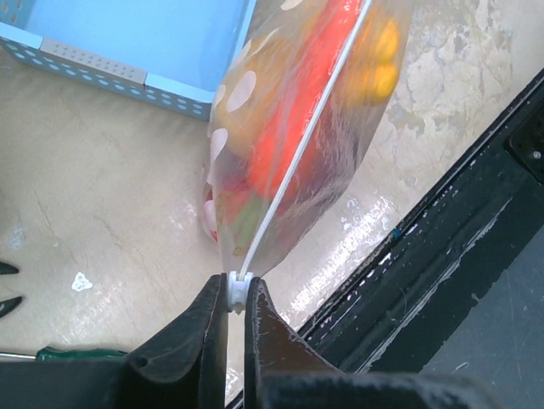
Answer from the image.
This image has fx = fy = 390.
Q: lateral offset of the blue basket seen at (151, 50) from the end effector's fingertips. A rough figure will do. -> Left: 4 in
Along the approach axis, how far is the blue basket seen at (151, 50) ahead of the jaws? A rough figure will do. -> About 12 in
